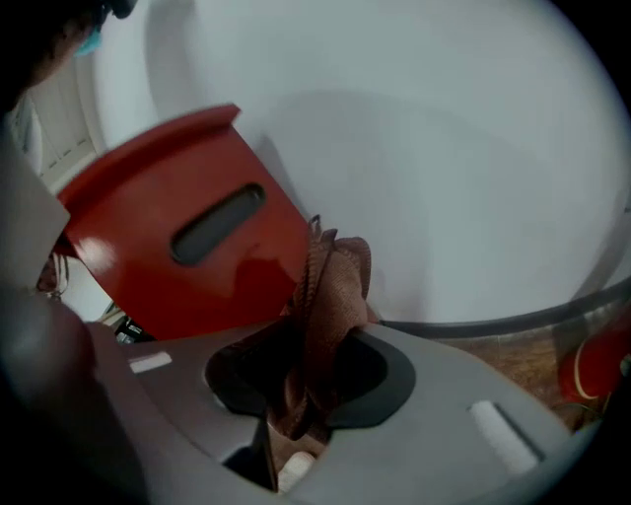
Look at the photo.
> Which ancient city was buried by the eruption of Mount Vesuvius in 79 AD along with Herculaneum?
Pompeii
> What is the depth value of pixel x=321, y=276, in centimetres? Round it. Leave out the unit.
10
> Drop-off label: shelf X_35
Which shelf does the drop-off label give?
Shelf X_35
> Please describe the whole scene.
A grey gripper with black jaws is holding a bunched brown cloth in front of a white wall. A glossy red panel with a dark slot stands to the left, and part of a person can be seen at the upper left. At the right there is a brown floor with a red object on it.
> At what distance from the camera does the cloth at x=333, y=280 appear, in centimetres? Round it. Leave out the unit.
10
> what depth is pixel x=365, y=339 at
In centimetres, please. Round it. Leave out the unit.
7
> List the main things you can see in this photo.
A brown cloth, a red panel with a slot in it, a grey and black gripper, a white wall, part of a person and a red object on a brown floor.
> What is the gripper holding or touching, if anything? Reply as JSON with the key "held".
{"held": "brown cloth"}
